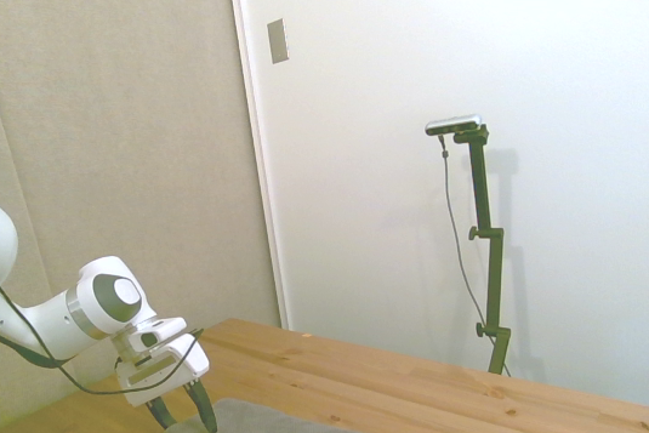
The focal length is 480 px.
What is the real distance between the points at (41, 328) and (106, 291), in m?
0.107
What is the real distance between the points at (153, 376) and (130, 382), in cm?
6.8
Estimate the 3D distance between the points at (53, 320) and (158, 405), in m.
0.248
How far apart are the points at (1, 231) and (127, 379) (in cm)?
40.3
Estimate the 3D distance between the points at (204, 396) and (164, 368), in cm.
8.2
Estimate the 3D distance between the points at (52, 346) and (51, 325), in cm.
3.2
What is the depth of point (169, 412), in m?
0.860
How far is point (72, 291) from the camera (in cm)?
71.4
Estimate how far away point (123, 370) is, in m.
0.854
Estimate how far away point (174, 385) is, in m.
0.802
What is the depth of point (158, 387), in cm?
82.2
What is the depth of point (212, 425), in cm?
81.1
